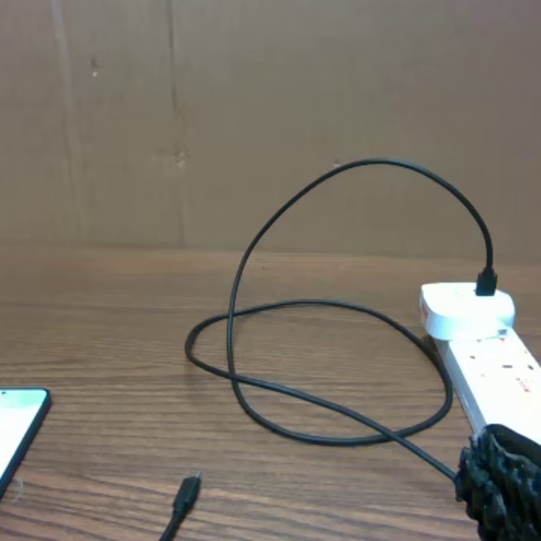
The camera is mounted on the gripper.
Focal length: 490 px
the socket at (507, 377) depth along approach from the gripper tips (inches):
8.4
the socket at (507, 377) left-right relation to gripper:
right
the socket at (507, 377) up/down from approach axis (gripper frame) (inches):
down 5.7
